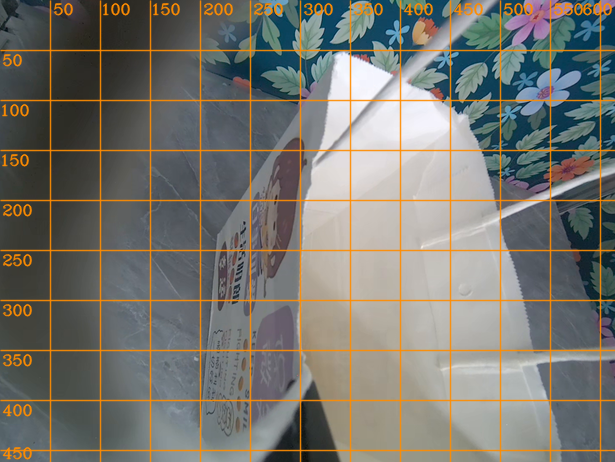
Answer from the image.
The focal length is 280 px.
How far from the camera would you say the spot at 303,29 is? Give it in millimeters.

About 433 mm.

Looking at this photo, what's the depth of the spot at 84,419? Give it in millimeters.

I'd say 266 mm.

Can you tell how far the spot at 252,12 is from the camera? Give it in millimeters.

415 mm.

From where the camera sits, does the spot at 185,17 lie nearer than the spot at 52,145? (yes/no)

no

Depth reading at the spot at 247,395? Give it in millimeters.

Roughly 150 mm.

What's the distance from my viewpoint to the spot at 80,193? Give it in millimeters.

I'd say 335 mm.

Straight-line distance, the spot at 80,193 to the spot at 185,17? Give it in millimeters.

~286 mm

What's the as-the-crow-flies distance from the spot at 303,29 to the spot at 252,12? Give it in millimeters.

They're about 77 mm apart.

